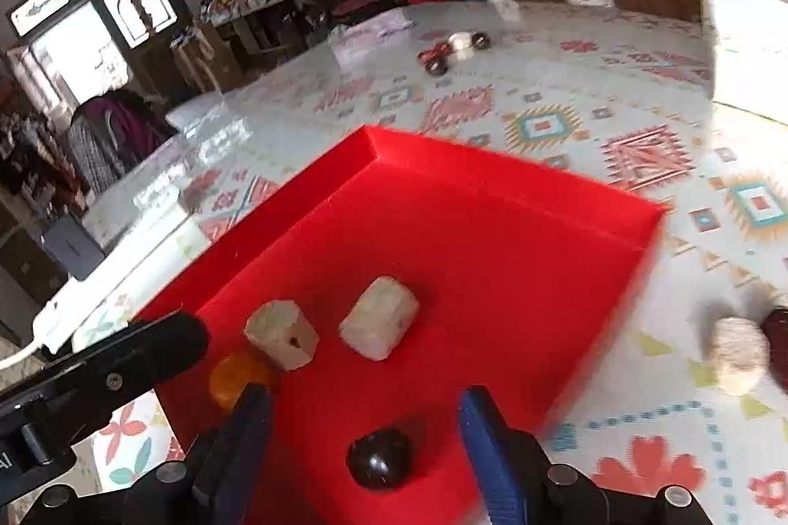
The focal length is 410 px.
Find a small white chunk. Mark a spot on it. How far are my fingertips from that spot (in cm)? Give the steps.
Where the fingertips would meet: pixel (366, 398), depth ≈ 12.9 cm
Small white chunk: pixel (386, 307), depth ≈ 18.7 cm
Ahead = object depth - fingertip depth = 18.7 - 12.9 = 5.8 cm
Right of the fingertips ≈ 1.0 cm
Down from the fingertips ≈ -2.6 cm
Distance = sqrt(ahead^2 + right^2 + down^2) = sqrt(5.8^2 + 1.0^2 + (-2.6)^2) = 6.4 cm
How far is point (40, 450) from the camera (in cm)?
6.3
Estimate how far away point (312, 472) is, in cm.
17.0
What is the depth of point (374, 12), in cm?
282.1
